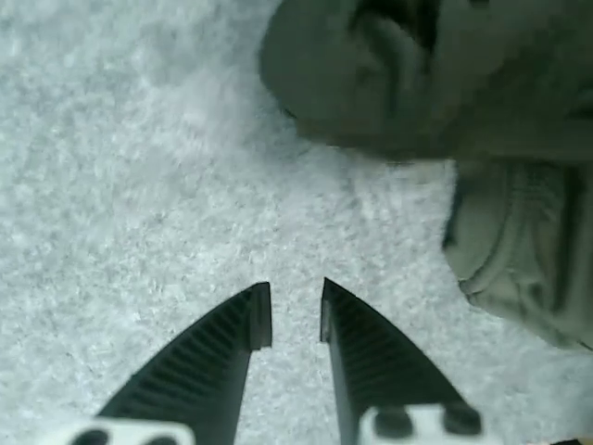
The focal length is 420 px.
Input: Depth of the spot at (281, 39) from the viewer?
(a) 9.8 cm
(b) 13.9 cm
Output: b
Input: Tell me which of the spot at (69, 385) and the spot at (230, 25) sits nearer to the lens.
(a) the spot at (69, 385)
(b) the spot at (230, 25)
Output: b
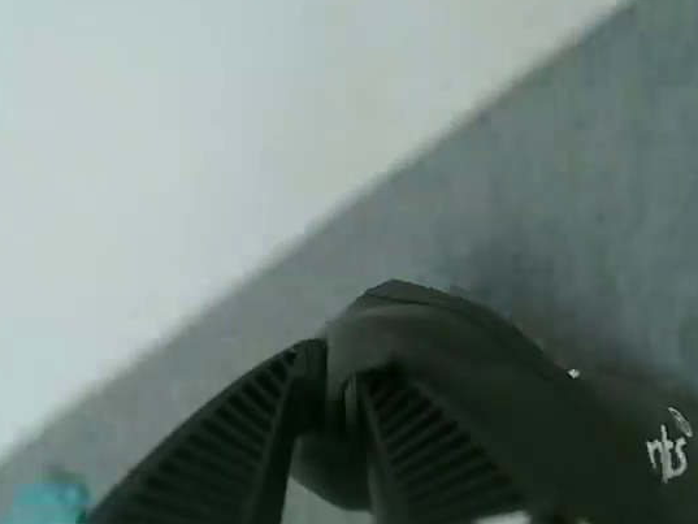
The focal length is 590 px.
Input: Depth of the spot at (590, 242) from the viewer?
(a) 77.4 cm
(b) 39.0 cm
Output: b
Input: Tell me which of the spot at (443, 410) and the spot at (650, 247) sits nearer to the lens.
(a) the spot at (443, 410)
(b) the spot at (650, 247)
Output: a
